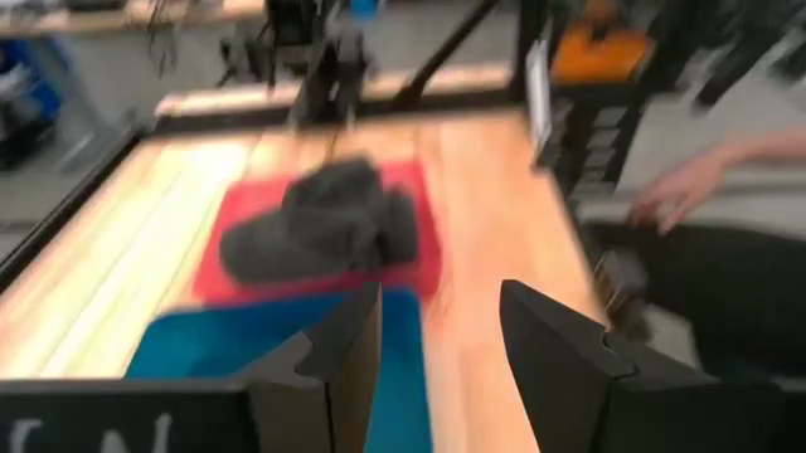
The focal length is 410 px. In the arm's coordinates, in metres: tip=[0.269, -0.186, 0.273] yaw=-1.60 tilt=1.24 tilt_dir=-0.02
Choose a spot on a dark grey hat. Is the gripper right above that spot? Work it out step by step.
Dark grey hat: pixel (320, 227)
Going straight down, the gripper lands: below the image
Offset right in the image ≈ -0.106 m
Offset up in the image ≈ 0.263 m
Image right, in the arm's axes = (cos(yaw), sin(yaw)) = (cos(-1.60), sin(-1.60)) = (-0.029, -1.000)
Image up, in the arm's axes = (-sin(yaw), cos(yaw)) = (1.000, -0.029)
Move = offset right * image right + offset up * image up = -0.106 * (-0.029, -1.000) + 0.263 * (1.000, -0.029) = (0.266, 0.098) m
Goal = tip + move = (0.269, -0.186) + (0.266, 0.098) = (0.535, -0.088) m
Length of the move = sqrt(0.266^2 + 0.098^2) = 0.283 m
Lined up (within 0.02 m)? 0.283 >= 0.02, so no
